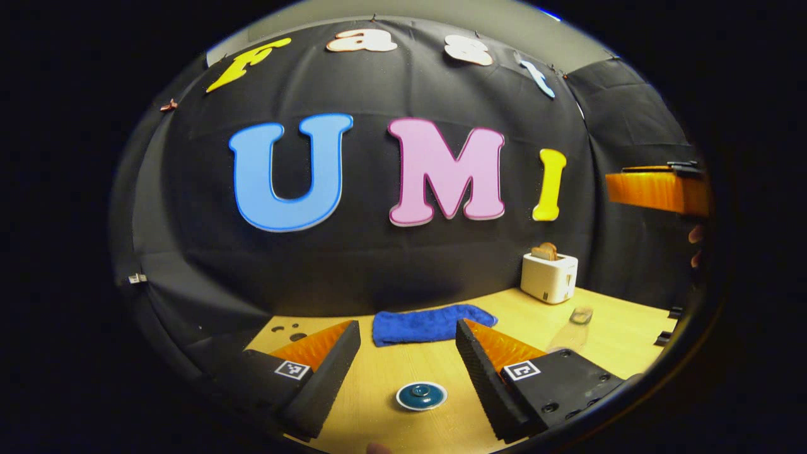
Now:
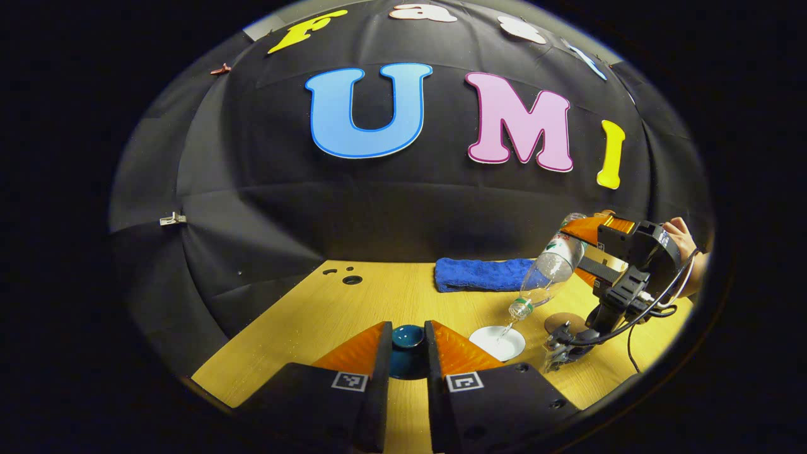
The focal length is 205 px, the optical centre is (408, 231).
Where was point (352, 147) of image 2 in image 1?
[275, 219]
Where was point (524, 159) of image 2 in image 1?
[450, 214]
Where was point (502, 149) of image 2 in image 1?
[425, 208]
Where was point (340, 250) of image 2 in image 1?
[284, 307]
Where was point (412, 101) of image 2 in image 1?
[330, 164]
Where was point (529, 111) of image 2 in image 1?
[457, 158]
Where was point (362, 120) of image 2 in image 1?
[282, 187]
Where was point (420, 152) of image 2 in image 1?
[342, 220]
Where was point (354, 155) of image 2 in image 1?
[277, 228]
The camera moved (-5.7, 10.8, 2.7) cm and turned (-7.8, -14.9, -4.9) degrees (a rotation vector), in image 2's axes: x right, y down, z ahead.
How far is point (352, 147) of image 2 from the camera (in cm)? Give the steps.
Same point in image 1: (275, 219)
Lens distortion: too large to triangulate
Depth ≈ 43.0 cm
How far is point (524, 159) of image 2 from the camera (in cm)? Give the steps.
Same point in image 1: (450, 214)
Lens distortion: too large to triangulate
Depth ≈ 44.5 cm
